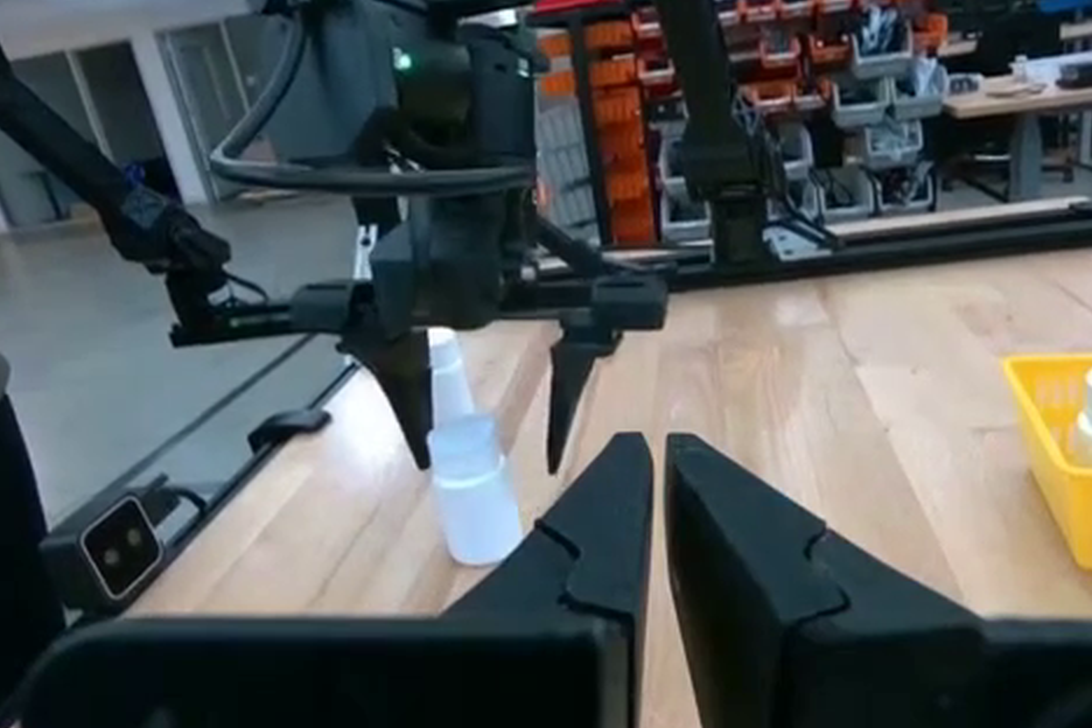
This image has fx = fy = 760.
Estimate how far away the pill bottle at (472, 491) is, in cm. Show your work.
Actual size ≈ 3.7 cm
Endpoints: (437, 500), (509, 482)
Size in pixels = √((509 - 437)² + (500 - 482)²) = 74 px
Distance = focal length · actual size / size in pixels = 760 · 3.7 / 74 = 38.0 cm
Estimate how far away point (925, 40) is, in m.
2.198
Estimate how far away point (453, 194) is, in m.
0.305
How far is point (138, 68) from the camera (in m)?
4.693
